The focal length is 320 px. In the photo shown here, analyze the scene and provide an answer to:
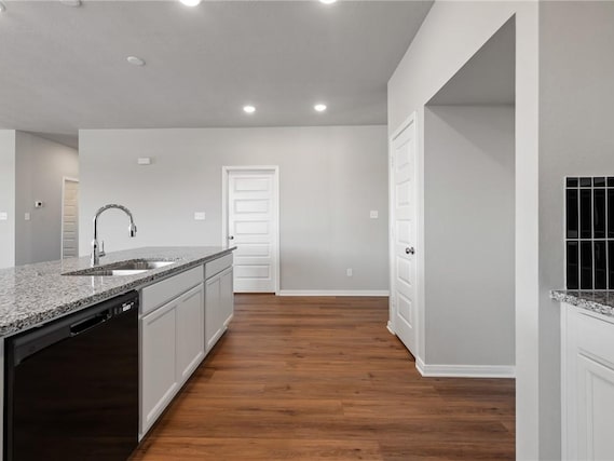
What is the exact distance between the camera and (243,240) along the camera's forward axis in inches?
206

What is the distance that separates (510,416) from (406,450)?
2.41 ft

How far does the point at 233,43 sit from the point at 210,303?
86.8 inches

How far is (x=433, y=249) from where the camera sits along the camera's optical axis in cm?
240

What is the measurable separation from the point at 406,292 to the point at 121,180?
186 inches

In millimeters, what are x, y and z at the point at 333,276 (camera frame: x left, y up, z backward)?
(-416, -725, -5079)

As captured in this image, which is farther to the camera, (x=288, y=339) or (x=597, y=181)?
(x=288, y=339)

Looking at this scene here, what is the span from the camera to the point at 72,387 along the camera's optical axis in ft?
3.62

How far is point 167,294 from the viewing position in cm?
183

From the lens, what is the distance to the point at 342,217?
16.6 ft

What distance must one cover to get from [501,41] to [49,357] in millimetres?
2246

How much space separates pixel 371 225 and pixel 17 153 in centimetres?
597

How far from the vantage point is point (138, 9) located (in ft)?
7.54

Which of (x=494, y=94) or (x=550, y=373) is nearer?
(x=550, y=373)

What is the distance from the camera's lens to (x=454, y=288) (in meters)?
2.40

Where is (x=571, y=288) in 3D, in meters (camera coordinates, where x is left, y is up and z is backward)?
(-0.98, -0.22, -1.23)

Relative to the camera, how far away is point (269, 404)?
2.02 m

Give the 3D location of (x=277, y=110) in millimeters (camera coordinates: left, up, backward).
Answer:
(397, 1614, -4364)

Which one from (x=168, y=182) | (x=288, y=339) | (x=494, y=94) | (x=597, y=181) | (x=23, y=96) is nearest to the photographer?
(x=597, y=181)

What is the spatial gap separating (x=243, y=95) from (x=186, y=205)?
7.05ft

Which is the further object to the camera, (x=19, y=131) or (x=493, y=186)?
(x=19, y=131)

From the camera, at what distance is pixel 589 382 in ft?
3.55

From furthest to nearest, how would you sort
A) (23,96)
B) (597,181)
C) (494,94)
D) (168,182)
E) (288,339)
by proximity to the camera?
(168,182)
(23,96)
(288,339)
(494,94)
(597,181)
